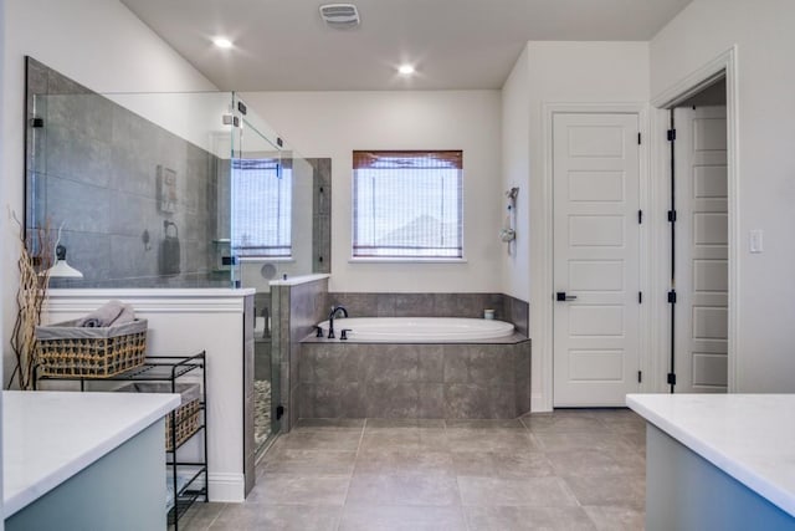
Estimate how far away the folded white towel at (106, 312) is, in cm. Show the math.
Edges: (77, 324), (134, 311)
Physical size ≈ 23.7 cm
Size in pixels = √((134 − 77)² + (324 − 311)²) = 58 px
Focal length ≈ 470 px
Depth = focal length × physical size ÷ size in pixels = 470 × 23.7 ÷ 58 = 192.1 cm
